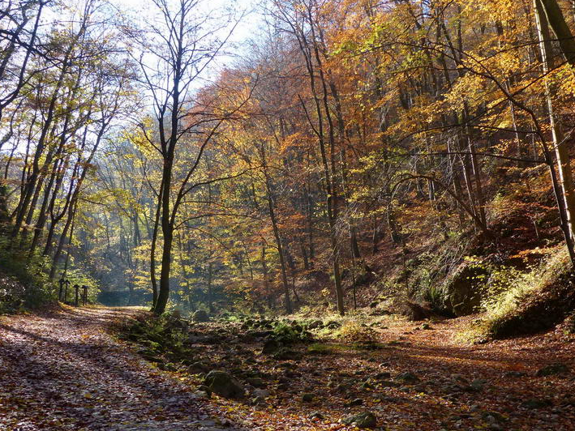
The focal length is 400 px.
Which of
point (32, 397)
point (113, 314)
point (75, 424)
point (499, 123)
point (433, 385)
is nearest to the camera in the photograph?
point (75, 424)

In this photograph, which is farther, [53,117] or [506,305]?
[53,117]

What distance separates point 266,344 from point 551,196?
9.15 meters

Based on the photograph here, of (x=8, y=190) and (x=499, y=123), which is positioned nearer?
(x=499, y=123)

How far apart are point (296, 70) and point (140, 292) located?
98.9ft

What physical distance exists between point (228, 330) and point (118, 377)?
303 inches

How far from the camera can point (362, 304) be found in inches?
698

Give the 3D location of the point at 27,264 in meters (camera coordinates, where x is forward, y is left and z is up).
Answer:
(14.82, 9.77, -1.84)

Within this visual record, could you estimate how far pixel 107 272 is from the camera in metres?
42.7

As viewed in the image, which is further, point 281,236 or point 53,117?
point 281,236

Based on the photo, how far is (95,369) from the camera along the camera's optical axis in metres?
6.15

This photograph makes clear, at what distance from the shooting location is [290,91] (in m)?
21.5

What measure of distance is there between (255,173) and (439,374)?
1245 centimetres

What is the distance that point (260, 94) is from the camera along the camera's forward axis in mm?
24169

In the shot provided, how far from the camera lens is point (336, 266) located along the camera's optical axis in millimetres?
14931

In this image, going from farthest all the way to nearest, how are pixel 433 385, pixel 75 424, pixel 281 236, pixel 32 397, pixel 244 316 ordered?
1. pixel 281 236
2. pixel 244 316
3. pixel 433 385
4. pixel 32 397
5. pixel 75 424

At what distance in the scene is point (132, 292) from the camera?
41.8 m

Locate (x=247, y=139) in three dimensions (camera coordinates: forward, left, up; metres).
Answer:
(22.09, 2.22, 4.24)

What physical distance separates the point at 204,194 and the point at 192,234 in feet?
14.9

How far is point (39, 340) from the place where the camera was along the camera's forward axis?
26.3 feet

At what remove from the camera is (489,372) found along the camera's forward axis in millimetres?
6475

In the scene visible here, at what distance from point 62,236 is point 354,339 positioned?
17.1 m

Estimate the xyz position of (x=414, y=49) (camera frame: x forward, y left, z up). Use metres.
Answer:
(10.72, -3.42, 4.52)
